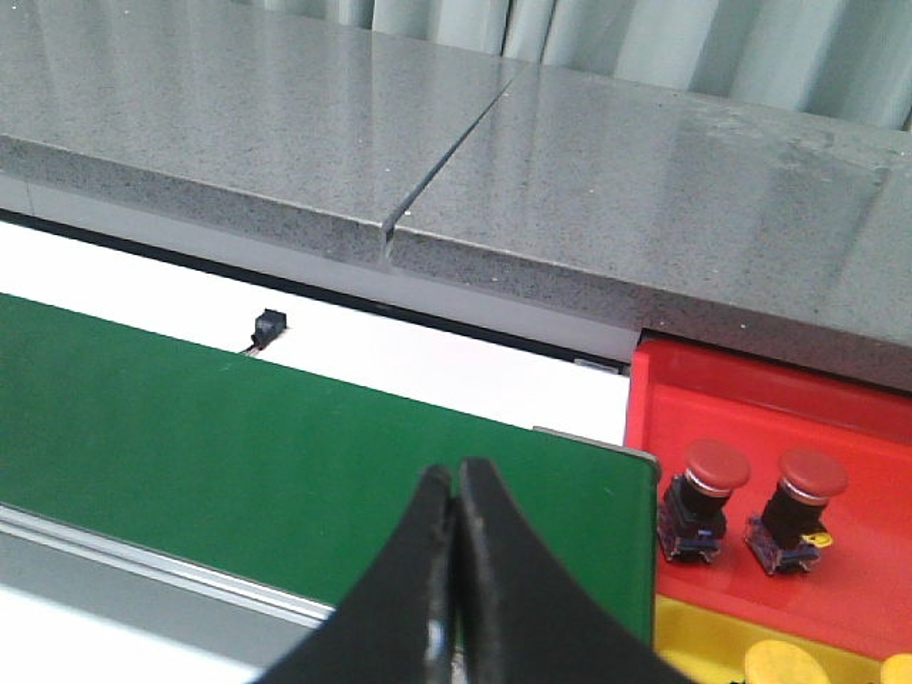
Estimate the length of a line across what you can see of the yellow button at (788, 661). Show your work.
Real size ≈ 3.2 cm
Endpoints: (744, 661), (815, 661)
Size in the image = 815 − 744 = 71 px
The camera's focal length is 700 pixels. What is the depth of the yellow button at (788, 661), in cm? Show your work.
Depth = focal length × real size ÷ size in the image = 700 × 3.2 ÷ 71 = 31.5 cm
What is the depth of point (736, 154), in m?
0.835
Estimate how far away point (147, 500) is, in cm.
35.8
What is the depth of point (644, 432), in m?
0.514
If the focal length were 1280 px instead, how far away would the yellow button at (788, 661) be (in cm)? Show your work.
Depth = focal length × real size ÷ size in the image = 1280 × 3.2 ÷ 71 = 57.7 cm
